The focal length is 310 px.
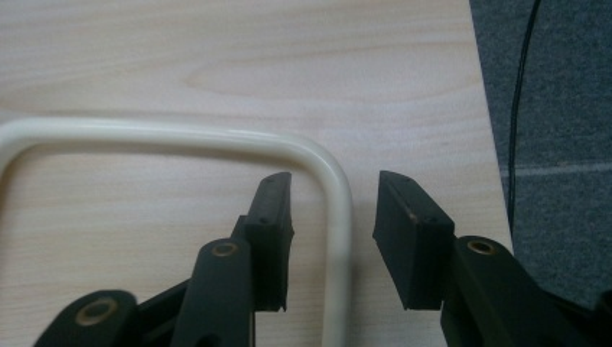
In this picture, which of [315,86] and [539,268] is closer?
[315,86]

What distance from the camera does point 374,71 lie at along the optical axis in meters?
0.14

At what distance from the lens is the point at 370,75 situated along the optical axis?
13.5 cm

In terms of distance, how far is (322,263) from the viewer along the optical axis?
125 millimetres

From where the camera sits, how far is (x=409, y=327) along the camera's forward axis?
119 mm

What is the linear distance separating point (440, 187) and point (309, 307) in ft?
0.23

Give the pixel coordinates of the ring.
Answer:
(179,133)

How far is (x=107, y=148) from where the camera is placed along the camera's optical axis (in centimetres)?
13.9

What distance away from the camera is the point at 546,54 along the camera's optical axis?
769 millimetres

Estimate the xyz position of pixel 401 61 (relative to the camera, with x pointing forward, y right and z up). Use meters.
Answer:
(0.135, 0.042, 0.048)

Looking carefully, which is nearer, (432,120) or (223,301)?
(223,301)

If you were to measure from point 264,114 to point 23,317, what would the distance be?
0.13 m

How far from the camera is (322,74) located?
0.449ft

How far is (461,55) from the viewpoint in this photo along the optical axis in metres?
0.13

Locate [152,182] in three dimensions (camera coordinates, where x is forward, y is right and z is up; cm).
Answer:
(13.5, -6.6, -0.4)

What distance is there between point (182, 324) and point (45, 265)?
0.13m

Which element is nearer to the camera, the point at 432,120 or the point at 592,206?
the point at 432,120

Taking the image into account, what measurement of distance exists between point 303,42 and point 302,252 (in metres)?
0.09
